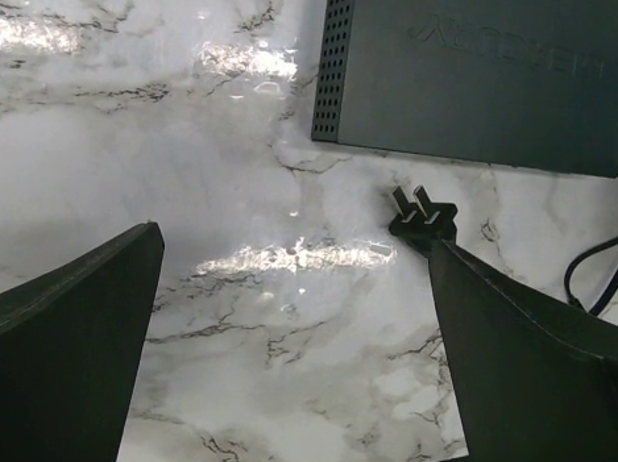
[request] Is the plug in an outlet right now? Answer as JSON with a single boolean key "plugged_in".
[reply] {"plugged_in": false}
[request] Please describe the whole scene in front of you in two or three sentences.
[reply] I'm looking down at a shiny white surface with grey marble veining that reflects bright lights. A black box with small round vent holes in its side sits at the upper right, and a black two-pronged plug lies below it, next to my right gripper finger. Part of a black cable is visible at the right edge.
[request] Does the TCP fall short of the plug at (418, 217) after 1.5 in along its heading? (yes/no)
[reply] yes
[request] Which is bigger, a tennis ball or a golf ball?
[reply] A tennis ball
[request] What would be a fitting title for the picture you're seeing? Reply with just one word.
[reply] Electronics
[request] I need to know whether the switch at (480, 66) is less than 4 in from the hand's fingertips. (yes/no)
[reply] no
